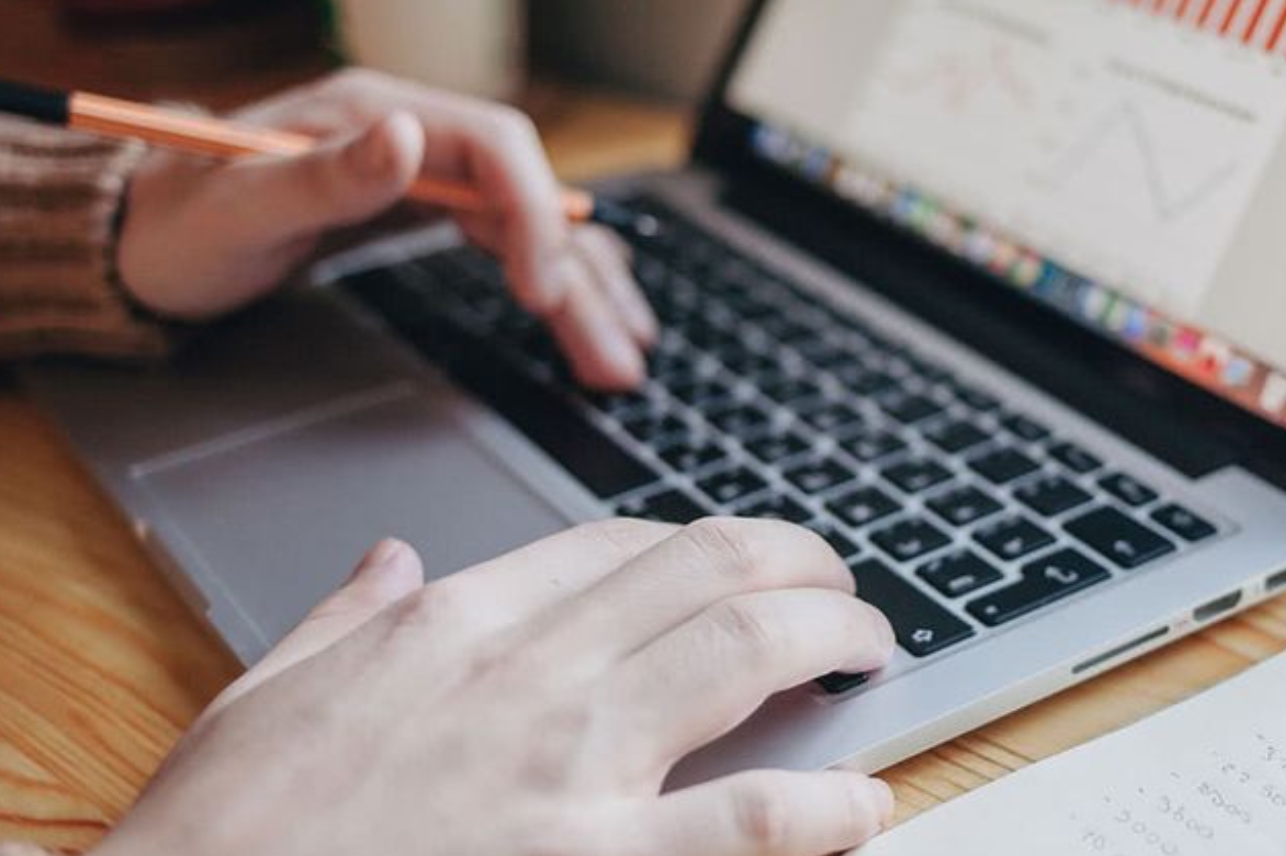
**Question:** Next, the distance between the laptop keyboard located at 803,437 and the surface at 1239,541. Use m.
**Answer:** Approximately 0.104 m.

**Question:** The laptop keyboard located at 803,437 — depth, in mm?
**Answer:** Approximately 544 mm.

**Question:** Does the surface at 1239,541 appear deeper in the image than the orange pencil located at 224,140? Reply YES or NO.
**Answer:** NO.

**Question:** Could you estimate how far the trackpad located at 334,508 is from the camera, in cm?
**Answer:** Approximately 52.8 cm.

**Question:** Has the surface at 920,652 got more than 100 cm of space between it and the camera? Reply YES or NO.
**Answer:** NO.

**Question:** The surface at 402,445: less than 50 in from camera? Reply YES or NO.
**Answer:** YES.

